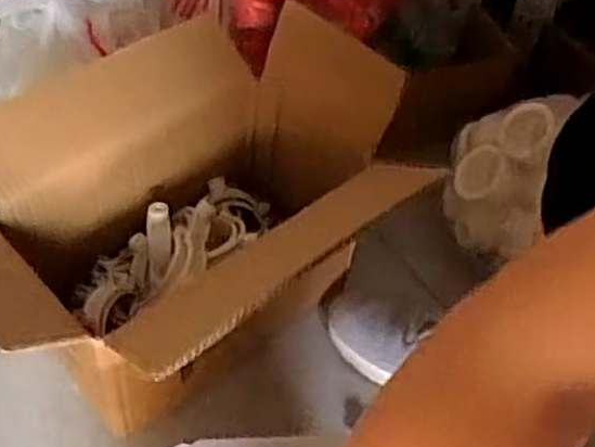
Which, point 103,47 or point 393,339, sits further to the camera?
point 103,47

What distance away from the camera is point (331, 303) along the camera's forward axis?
828 millimetres

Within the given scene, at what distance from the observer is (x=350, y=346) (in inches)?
31.54

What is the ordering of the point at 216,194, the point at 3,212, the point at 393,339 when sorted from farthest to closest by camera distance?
the point at 216,194
the point at 393,339
the point at 3,212

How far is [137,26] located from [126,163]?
0.846 ft

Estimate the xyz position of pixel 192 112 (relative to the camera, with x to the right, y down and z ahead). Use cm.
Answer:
(-10.9, -11.6, 78.8)

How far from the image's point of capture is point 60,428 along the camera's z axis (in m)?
0.72

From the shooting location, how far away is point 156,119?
2.525 ft

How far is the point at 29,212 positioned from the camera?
2.361ft

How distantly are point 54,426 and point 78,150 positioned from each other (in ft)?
0.89

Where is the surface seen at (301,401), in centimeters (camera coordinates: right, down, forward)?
(0.4, 18.6, 79.7)

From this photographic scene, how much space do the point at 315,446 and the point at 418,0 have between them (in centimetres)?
72.9

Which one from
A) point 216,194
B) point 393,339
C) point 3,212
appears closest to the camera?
point 3,212

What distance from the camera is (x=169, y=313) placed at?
0.59 metres

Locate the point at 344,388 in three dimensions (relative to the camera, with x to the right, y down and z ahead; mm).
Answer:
(48, 174, 808)

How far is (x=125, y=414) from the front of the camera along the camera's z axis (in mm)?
694

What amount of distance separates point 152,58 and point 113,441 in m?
0.38

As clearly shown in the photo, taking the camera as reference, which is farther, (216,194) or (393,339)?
(216,194)

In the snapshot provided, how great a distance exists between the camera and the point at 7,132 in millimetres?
687

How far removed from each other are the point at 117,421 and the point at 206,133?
306mm

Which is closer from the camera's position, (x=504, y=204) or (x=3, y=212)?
(x=3, y=212)

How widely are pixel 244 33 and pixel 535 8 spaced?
16.96 inches

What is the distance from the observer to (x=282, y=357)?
0.82 metres
